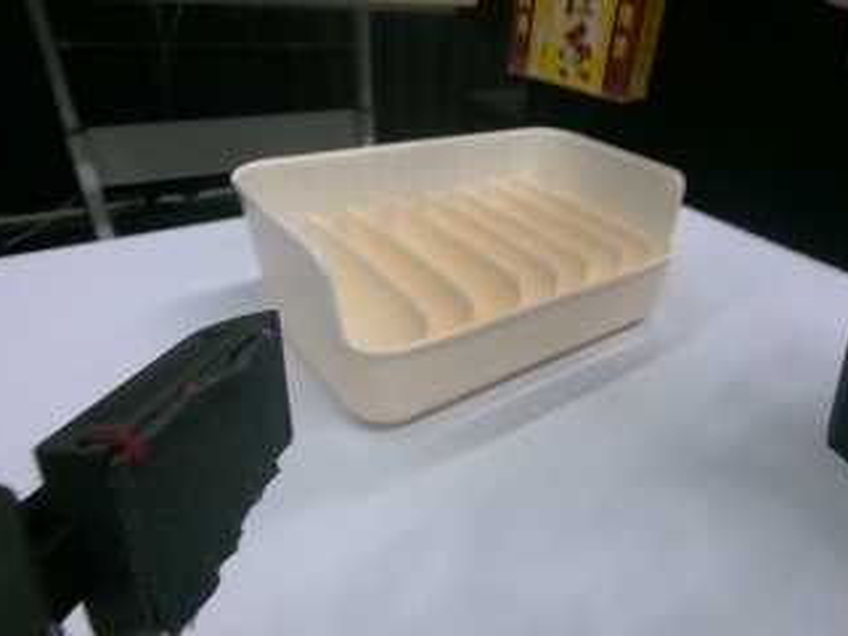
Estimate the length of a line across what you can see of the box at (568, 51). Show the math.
Actual size ≈ 6.2 cm
Edge pixels: (512, 51), (653, 51)
Size in pixels = 653 − 512 = 141 px
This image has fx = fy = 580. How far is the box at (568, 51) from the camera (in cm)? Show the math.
Distance = focal length × actual size ÷ size in pixels = 580 × 6.2 ÷ 141 = 25.5 cm
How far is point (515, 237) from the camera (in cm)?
34.4
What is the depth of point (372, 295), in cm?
28.8
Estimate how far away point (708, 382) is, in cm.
33.0
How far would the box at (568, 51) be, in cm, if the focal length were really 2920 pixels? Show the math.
Distance = focal length × actual size ÷ size in pixels = 2920 × 6.2 ÷ 141 = 128.4 cm
